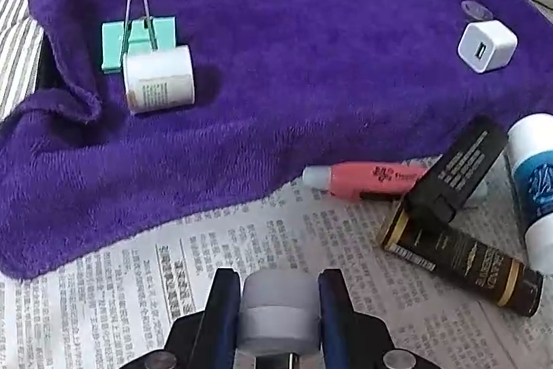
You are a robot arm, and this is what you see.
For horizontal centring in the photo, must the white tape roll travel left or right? right
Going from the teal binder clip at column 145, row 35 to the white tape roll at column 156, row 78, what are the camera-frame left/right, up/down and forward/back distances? right 0.7 in; down 1.3 in; back 1.2 in
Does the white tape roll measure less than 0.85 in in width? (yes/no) no
